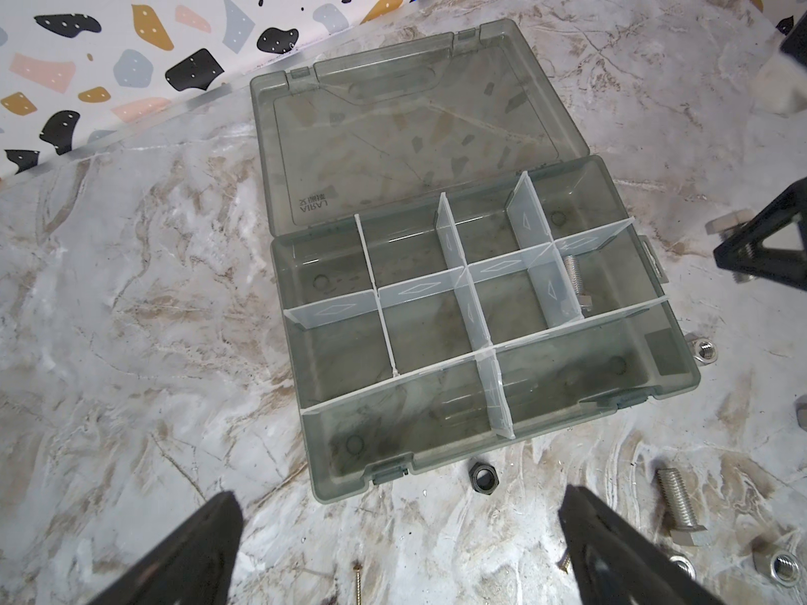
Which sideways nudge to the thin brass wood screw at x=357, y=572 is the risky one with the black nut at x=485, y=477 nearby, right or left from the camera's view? right
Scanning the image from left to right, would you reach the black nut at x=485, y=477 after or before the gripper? after
